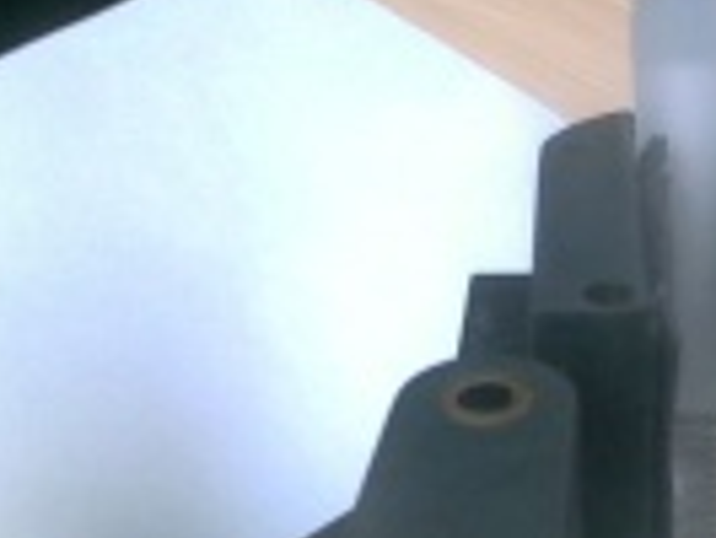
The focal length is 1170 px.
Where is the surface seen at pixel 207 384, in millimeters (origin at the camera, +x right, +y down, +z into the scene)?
(-36, 29, 318)

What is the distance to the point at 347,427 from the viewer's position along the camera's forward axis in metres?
0.297

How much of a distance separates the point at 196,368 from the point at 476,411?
0.255 meters

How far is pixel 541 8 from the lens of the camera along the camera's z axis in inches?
17.82

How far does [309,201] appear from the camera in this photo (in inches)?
14.26

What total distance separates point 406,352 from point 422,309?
0.015 meters

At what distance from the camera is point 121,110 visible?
0.421 m

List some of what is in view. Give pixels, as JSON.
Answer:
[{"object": "pen", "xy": [691, 207]}]

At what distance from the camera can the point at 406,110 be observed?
385 millimetres

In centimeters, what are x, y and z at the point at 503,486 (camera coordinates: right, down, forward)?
(0.8, 1.1, 6.3)

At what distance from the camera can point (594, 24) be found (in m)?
0.435

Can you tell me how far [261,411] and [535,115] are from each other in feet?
0.428

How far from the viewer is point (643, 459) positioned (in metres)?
0.078

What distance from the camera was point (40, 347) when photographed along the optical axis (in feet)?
1.122

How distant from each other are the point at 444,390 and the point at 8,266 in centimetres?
31.7
